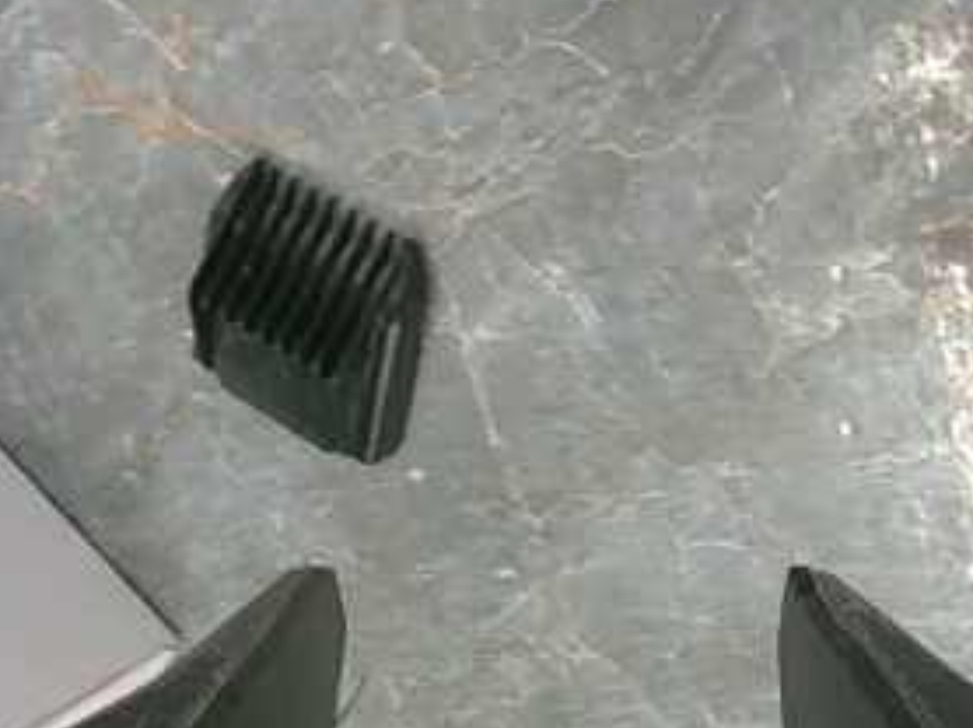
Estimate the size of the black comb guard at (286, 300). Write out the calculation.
Real span ≈ 4.7 cm
Endpoints: (204, 255), (416, 371)
Apparent span = √((416 − 204)² + (371 − 255)²) = 242 px
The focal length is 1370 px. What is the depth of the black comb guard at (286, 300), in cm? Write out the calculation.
Distance from the camera = focal length × real span ÷ apparent span = 1370 × 4.7 ÷ 242 = 26.6 cm
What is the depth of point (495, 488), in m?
0.26
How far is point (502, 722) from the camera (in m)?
0.28
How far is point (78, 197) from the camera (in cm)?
29.9
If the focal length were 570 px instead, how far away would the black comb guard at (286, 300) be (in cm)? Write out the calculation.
Distance from the camera = focal length × real span ÷ apparent span = 570 × 4.7 ÷ 242 = 11.1 cm
